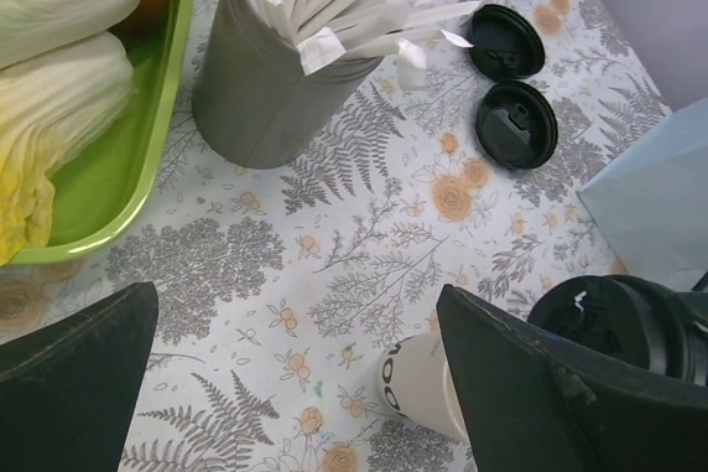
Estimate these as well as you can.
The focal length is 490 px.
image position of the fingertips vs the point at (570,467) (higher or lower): Higher.
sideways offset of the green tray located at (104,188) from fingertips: Left by 0.140m.
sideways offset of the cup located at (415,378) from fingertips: Right by 0.076m.
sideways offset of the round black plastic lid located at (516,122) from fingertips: Right by 0.218m.
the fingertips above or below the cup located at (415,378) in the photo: Above.
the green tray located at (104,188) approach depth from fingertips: 0.164m.
